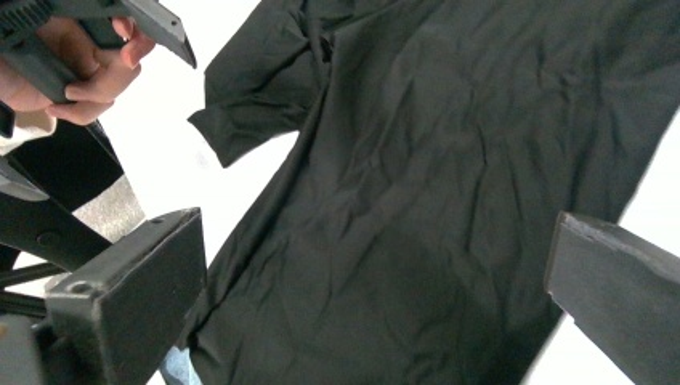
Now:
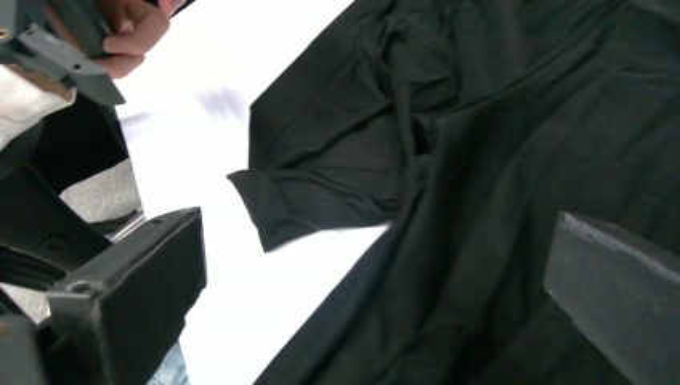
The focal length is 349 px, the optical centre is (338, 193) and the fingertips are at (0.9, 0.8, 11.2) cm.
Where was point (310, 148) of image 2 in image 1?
[252, 85]
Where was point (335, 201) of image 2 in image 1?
[272, 113]
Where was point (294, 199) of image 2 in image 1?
[240, 119]
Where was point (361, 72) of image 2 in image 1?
[289, 28]
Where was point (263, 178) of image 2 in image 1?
[216, 110]
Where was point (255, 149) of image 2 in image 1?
[210, 97]
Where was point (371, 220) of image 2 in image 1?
[299, 122]
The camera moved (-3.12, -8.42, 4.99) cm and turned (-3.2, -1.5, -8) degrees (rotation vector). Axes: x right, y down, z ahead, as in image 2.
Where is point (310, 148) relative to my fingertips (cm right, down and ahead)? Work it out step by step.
Match in image 1: (252, 85)
Lens distortion: small
Corrected for the turn = (252, 85) rotated by (3.2, 1.5, 8) degrees = (277, 53)
Shift in y = 53 − 148 = -95 px
Pixels from centre = 53 − 193 = -140 px
Depth = (focal length × move down − pixels from centre × move ahead) / shift = (349 × (-8.42) − (-140) × 4.99) / (-95) = (-2938.58 − (-698.6)) / (-95) = -2239.98 / (-95) = 23.6 cm
Right of the camera = (x − centre x) × depth / focal length = (310 − 338) × 23.6 / 349 = -1.9 cm
Down from the camera = (y − centre y) × depth / focal length = (148 − 193) × 23.6 / 349 = -3.0 cm
From the fingertips = (right, down, depth) − fingertips = (-1.9, -3.0, 23.6) − (0.9, 0.8, 11.2) = (-2.8, -3.8, 12.4) cm
Is that point where the fingertips would close? no
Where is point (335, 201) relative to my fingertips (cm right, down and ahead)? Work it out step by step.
Match in image 1: (272, 113)
Lens distortion: small
Corrected for the turn = (272, 113) rotated by (3.2, 1.5, 8) degrees = (294, 85)
Shift in y = 85 − 201 = -116 px
Pixels from centre = 85 − 193 = -108 px
Depth = (focal length × move down − pixels from centre × move ahead) / shift = (349 × (-8.42) − (-108) × 4.99) / (-116) = (-2938.58 − (-538.92)) / (-116) = -2399.66 / (-116) = 20.7 cm
Right of the camera = (x − centre x) × depth / focal length = (335 − 338) × 20.7 / 349 = -0.2 cm
Down from the camera = (y − centre y) × depth / focal length = (201 − 193) × 20.7 / 349 = 0.5 cm
From the fingertips = (right, down, depth) − fingertips = (-0.2, 0.5, 20.7) − (0.9, 0.8, 11.2) = (-1.1, -0.3, 9.5) cm
Is that point where the fingertips would close? no
